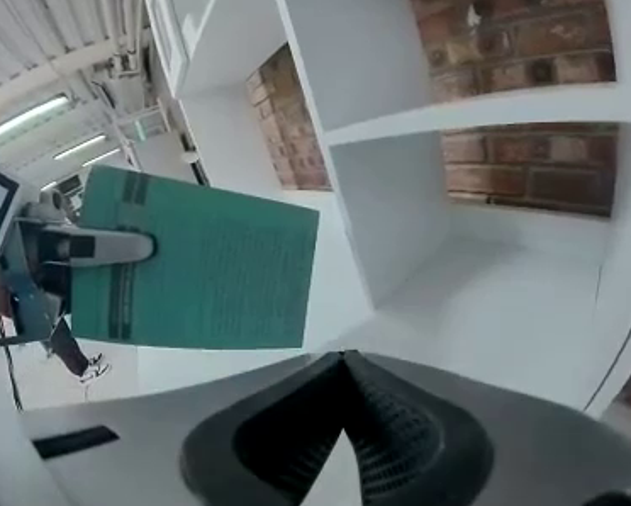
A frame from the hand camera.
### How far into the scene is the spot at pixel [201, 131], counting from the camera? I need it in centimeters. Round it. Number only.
75

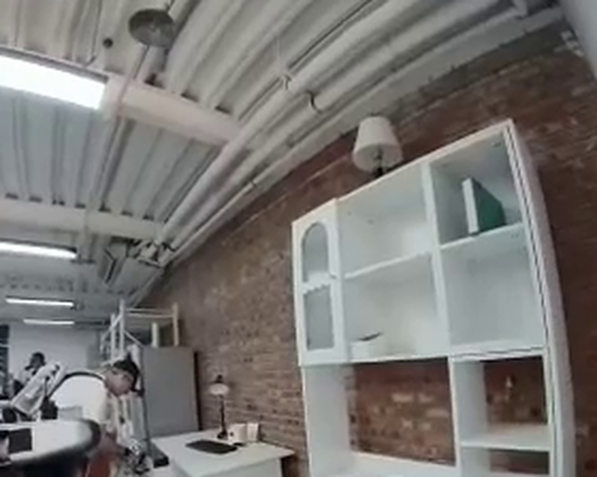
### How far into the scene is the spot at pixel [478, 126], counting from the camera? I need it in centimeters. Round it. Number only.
120

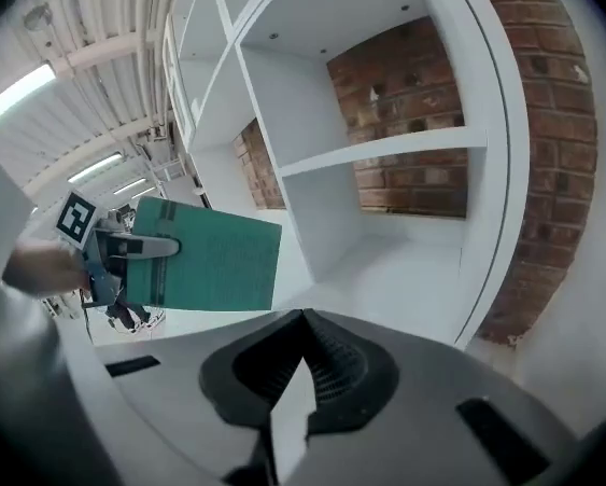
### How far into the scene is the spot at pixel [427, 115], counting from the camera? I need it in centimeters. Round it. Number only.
25

